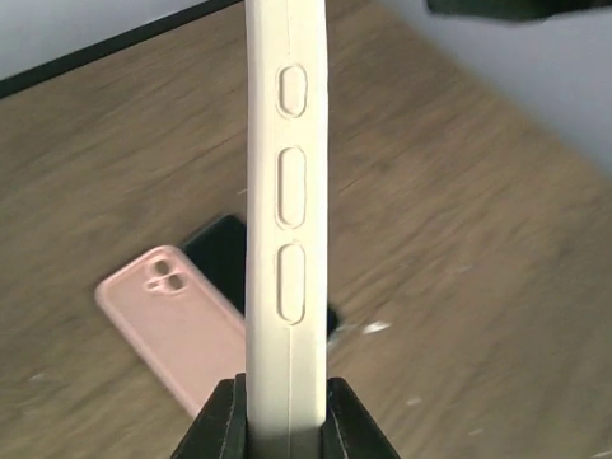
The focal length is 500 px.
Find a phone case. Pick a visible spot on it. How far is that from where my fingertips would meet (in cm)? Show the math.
Where the fingertips would meet: at (283, 409), depth ≈ 9.5 cm
Phone case: at (180, 324), depth ≈ 40.8 cm
Ahead = object depth - fingertip depth = 40.8 - 9.5 = 31.3 cm
Right of the fingertips ≈ -8.2 cm
Down from the fingertips ≈ 4.4 cm
Distance = sqrt(ahead^2 + right^2 + down^2) = sqrt(31.3^2 + (-8.2)^2 + 4.4^2) = 32.7 cm
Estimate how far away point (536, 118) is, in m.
0.67
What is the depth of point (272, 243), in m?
0.07
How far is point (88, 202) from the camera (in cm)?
45.3
